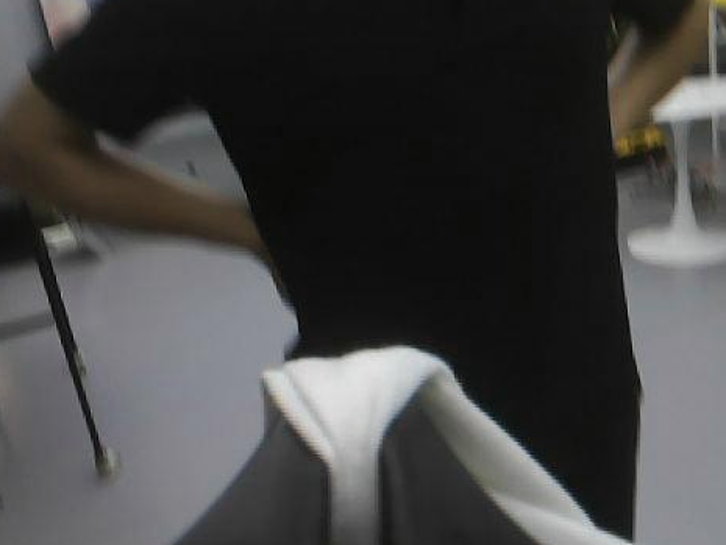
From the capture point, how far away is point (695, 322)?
2.77 metres

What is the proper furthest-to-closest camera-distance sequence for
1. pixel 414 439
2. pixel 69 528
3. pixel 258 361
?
pixel 258 361
pixel 69 528
pixel 414 439

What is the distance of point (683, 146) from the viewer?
3.47 m

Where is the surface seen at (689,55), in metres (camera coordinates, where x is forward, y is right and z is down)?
(0.807, 0.341, -0.228)

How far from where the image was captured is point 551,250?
676 millimetres

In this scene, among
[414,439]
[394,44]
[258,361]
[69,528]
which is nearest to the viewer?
[414,439]

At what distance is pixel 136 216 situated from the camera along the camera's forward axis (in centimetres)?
70.5

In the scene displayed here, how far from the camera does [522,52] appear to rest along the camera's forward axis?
618 mm

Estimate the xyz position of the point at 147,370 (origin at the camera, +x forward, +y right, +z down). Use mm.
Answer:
(2947, -815, 371)

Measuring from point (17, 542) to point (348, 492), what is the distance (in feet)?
7.42

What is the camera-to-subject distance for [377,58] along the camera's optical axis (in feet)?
1.97

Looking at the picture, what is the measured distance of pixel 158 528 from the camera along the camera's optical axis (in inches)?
80.04

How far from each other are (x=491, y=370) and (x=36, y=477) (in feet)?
6.75

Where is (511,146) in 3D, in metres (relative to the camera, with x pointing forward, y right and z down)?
(0.636, 0.123, -0.105)

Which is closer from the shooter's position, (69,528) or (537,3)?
(537,3)

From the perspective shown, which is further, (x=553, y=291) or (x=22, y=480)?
(x=22, y=480)

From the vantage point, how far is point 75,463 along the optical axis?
2393 millimetres

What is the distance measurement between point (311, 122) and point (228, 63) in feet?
0.28

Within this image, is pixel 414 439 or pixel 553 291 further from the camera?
pixel 553 291

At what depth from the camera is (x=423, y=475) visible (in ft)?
0.29

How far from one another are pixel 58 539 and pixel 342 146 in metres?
1.81

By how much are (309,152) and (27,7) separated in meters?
4.82

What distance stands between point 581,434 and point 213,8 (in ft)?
1.62
